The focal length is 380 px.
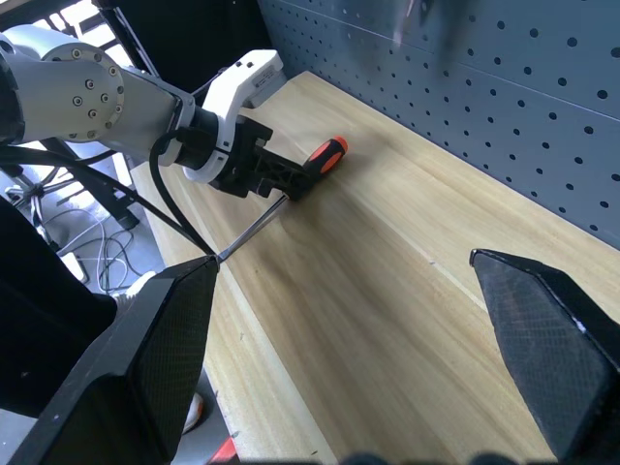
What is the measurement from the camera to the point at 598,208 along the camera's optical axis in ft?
0.86

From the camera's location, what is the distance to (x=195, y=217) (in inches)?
16.72

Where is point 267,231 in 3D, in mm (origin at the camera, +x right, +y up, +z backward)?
(-37, 3, -377)

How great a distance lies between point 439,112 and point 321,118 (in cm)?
16.1

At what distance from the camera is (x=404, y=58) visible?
1.159ft

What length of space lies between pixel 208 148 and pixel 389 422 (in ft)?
0.77

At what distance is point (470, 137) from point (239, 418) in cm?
29.7

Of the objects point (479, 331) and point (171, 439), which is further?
point (479, 331)

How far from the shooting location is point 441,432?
0.758 feet

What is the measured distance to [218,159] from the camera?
0.30 m

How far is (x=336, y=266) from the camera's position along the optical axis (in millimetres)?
329

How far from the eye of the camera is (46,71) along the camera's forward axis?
21.3 cm

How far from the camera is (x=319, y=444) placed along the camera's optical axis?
0.25 meters

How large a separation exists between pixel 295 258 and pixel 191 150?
0.13 m

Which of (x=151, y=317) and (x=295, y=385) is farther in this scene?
(x=295, y=385)

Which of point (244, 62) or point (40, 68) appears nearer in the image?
point (40, 68)

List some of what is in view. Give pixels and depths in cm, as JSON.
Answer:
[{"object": "screwdriver", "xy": [307, 170], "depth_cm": 38.1}, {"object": "table", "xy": [387, 292], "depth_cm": 29.9}]

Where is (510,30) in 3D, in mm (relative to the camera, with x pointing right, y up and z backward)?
(133, 132, -243)
